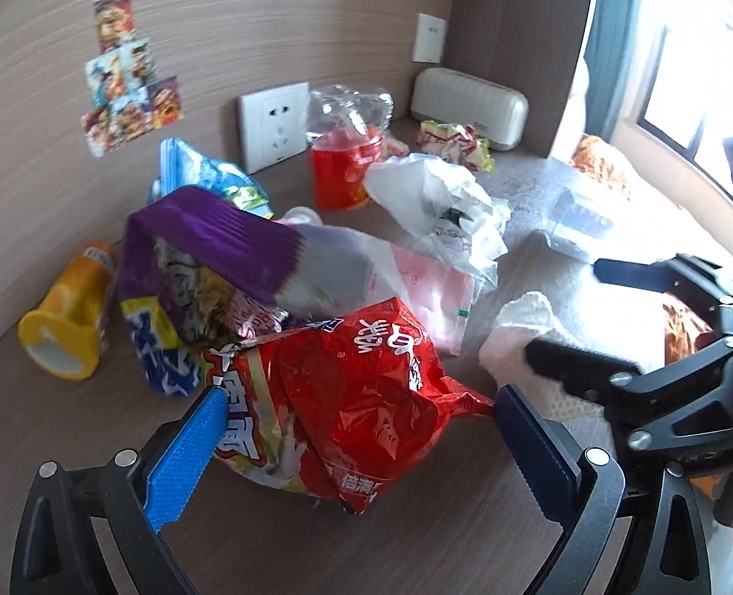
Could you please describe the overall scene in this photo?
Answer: A cluttered desk against a wood-grain wall holds crumpled food packaging, plastic bags and other small items. Dark gripper fingers with blue pads reach in from the lower edge, and more dark gripper parts show at the right. Bright light comes through a window in the upper right.
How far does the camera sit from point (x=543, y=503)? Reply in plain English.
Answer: The depth of point (x=543, y=503) is 6.7 cm.
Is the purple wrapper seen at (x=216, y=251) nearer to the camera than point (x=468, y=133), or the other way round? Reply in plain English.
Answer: Of point (x=468, y=133) and the purple wrapper seen at (x=216, y=251), the one in front from the camera's view is the purple wrapper seen at (x=216, y=251).
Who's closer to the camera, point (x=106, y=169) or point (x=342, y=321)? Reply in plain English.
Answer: Of point (x=106, y=169) and point (x=342, y=321), the lower depth value goes to point (x=342, y=321).
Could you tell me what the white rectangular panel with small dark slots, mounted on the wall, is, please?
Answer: It is an electrical wall socket.
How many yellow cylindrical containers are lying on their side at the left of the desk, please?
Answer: Just one.
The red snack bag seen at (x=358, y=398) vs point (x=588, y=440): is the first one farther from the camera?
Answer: no
